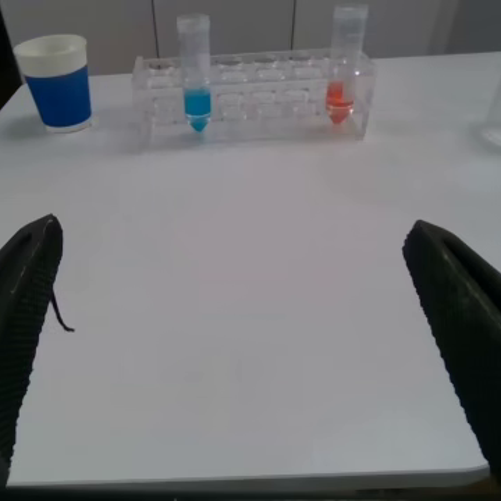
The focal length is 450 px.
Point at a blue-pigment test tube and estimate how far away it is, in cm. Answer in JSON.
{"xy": [194, 22], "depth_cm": 41.5}
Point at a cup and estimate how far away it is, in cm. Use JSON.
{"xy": [52, 56], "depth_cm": 45.7}
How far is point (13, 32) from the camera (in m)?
1.181
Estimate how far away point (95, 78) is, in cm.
64.7
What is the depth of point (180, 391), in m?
0.254
